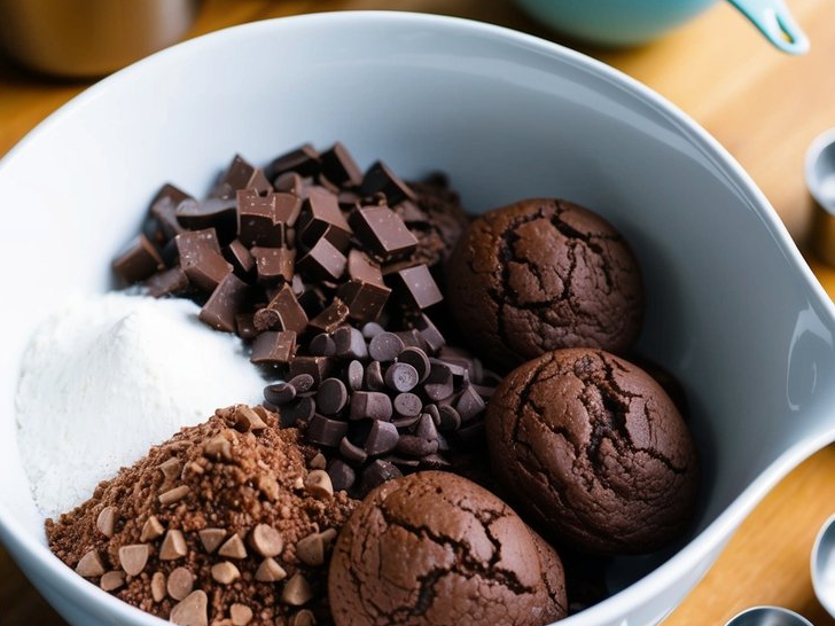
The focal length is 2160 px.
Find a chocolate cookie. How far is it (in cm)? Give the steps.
Position in the image: (438, 569)
Endpoints: (332, 569), (561, 569)
Size in pixels = 561 - 332 = 229 px
Real size ≈ 6.5 cm
Depth = focal length * real size / size in pixels = 2160 * 6.5 / 229 = 61.3 cm
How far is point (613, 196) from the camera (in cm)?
71.5
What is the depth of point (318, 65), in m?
0.719
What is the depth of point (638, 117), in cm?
69.4
